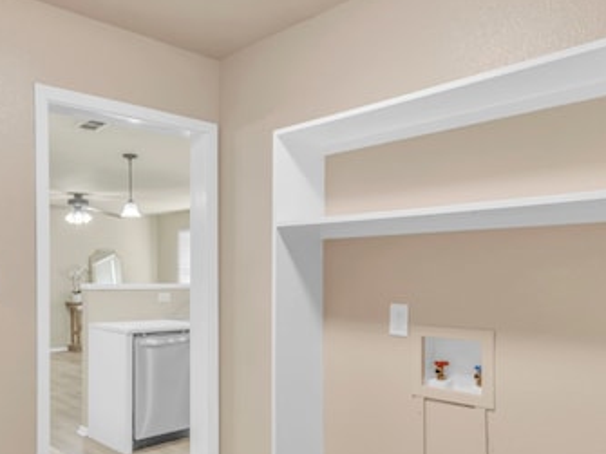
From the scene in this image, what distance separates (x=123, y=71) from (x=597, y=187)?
197cm

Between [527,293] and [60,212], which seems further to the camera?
[60,212]

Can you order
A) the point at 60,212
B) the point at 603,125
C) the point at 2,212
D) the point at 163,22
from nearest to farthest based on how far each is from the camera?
the point at 603,125, the point at 2,212, the point at 163,22, the point at 60,212

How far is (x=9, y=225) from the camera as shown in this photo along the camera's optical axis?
2.01 metres

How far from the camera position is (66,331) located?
28.7ft

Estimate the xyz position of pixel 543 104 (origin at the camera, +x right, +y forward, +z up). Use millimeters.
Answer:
(739, 1767, 377)

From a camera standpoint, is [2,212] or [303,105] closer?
[2,212]

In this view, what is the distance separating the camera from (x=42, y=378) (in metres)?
2.05

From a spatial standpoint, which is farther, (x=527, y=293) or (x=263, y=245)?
(x=263, y=245)

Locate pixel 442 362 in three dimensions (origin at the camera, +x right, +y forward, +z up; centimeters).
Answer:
(50, 196, -50)

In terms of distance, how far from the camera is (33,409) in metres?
2.01

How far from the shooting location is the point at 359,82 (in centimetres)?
227

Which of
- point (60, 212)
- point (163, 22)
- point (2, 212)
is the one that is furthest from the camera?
point (60, 212)

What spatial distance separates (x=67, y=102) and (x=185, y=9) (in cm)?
64

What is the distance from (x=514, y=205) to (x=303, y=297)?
968 millimetres

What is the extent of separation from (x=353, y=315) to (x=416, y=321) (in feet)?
0.96

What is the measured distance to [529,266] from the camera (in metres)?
1.77

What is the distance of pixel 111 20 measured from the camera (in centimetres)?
236

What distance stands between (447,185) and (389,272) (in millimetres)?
393

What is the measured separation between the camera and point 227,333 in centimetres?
274

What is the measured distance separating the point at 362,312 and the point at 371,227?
361 millimetres

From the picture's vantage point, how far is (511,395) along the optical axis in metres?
1.77

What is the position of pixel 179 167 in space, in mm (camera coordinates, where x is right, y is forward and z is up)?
(-1413, 5933, 668)
